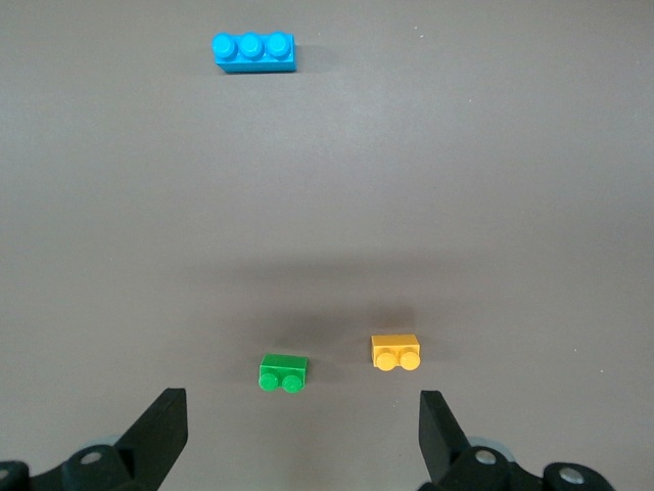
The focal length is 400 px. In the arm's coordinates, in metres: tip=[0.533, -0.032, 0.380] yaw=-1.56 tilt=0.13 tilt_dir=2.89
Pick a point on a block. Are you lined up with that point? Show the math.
Block: at (248, 53)
Where the gripper would land: (331, 236)
Error right in the picture: about -0.092 m
Error up in the picture: about 0.224 m
Picture right, in the arm's axes = (cos(yaw), sin(yaw)) = (cos(-1.56), sin(-1.56)) = (0.011, -1.000)
Picture up, in the arm's axes = (-sin(yaw), cos(yaw)) = (1.000, 0.011)
Move = error right * picture right + error up * picture up = -0.092 * (0.011, -1.000) + 0.224 * (1.000, 0.011) = (0.223, 0.094) m
Target = tip + move = (0.533, -0.032) + (0.223, 0.094) = (0.756, 0.062) m
Length of the move = sqrt(0.223^2 + 0.094^2) = 0.242 m
Lined up (within 0.02 m)? 0.242 >= 0.02, so no
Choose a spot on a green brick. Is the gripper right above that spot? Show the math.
Green brick: at (280, 370)
Where the gripper would land: (331, 236)
Error right in the picture: about -0.072 m
Error up in the picture: about -0.175 m
Picture right, in the arm's axes = (cos(yaw), sin(yaw)) = (cos(-1.56), sin(-1.56)) = (0.011, -1.000)
Picture up, in the arm's axes = (-sin(yaw), cos(yaw)) = (1.000, 0.011)
Move = error right * picture right + error up * picture up = -0.072 * (0.011, -1.000) + (-0.175) * (1.000, 0.011) = (-0.176, 0.070) m
Target = tip + move = (0.533, -0.032) + (-0.176, 0.070) = (0.357, 0.038) m
Length of the move = sqrt((-0.176)^2 + 0.070^2) = 0.189 m
Lined up (within 0.02 m)? 0.189 >= 0.02, so no
